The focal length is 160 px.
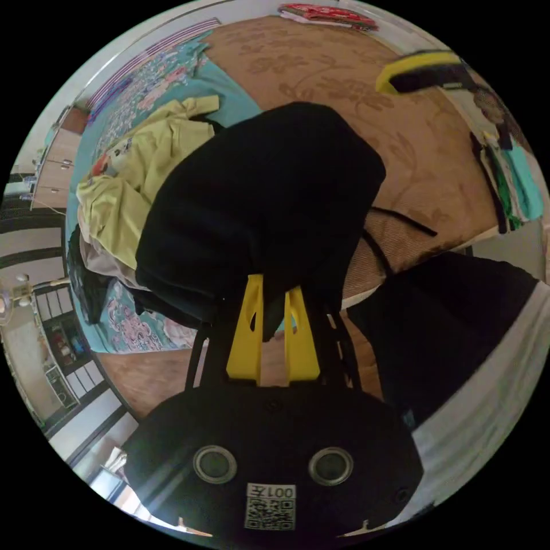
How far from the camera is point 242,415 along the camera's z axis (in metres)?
0.043
